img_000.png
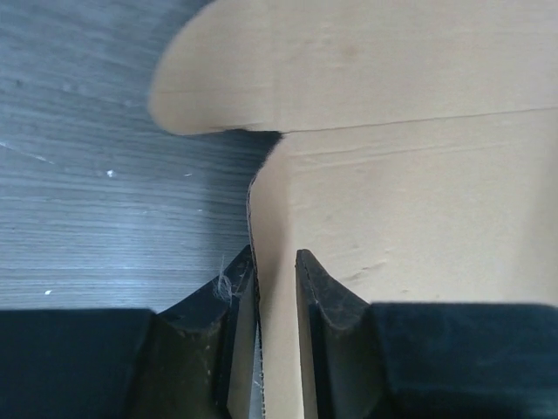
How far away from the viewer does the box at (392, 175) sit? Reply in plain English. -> About 200 mm from the camera.
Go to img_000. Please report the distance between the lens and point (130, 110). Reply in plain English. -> Somewhere near 154 mm.
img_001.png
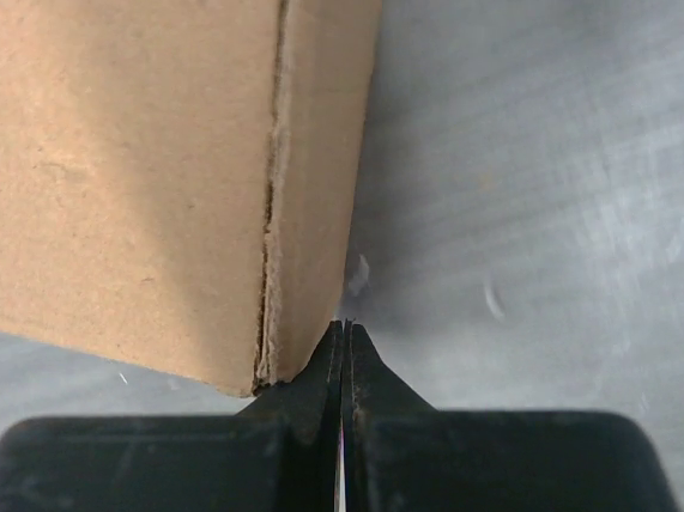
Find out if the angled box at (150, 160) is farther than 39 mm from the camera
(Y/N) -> Y
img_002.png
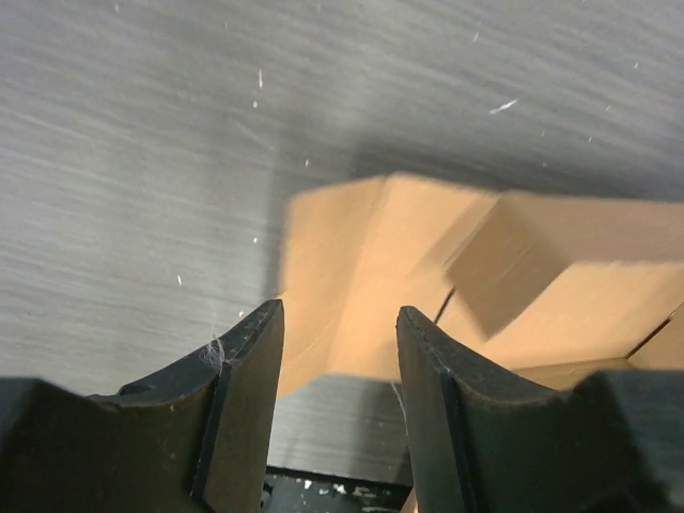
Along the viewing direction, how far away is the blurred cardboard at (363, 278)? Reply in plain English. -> The depth is 340 mm.
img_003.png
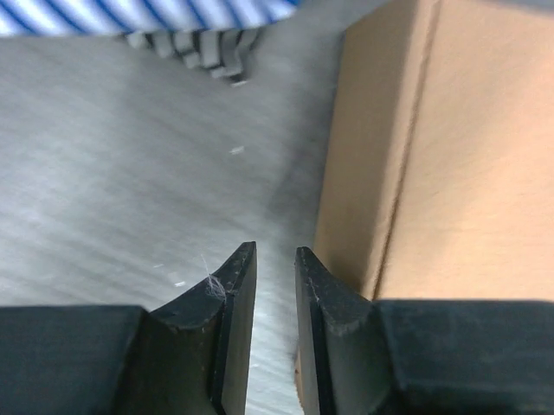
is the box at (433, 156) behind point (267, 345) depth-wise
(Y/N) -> N
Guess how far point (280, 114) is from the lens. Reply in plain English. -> About 153 mm.
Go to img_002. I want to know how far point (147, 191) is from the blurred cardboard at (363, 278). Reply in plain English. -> About 178 mm.
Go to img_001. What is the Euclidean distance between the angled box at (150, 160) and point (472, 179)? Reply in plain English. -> It comes to 83 mm.
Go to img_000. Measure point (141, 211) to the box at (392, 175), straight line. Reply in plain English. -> My estimate is 141 mm.
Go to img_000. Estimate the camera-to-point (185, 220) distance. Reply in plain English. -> Depth: 189 mm.
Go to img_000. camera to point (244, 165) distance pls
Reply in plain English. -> Somewhere near 188 mm.
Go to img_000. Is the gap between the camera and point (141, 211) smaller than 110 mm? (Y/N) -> N
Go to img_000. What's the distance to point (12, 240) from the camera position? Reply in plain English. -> Roughly 158 mm.
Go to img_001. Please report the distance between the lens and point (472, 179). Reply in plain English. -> Point (472, 179) sits about 132 mm away.
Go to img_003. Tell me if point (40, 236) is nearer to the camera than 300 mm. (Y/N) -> Y
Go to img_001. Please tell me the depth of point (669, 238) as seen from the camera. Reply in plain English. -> Point (669, 238) sits about 126 mm away.
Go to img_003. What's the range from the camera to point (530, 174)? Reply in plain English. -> Roughly 108 mm from the viewpoint.
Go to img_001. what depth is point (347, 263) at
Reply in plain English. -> 148 mm.
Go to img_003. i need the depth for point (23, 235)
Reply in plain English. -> The depth is 149 mm.
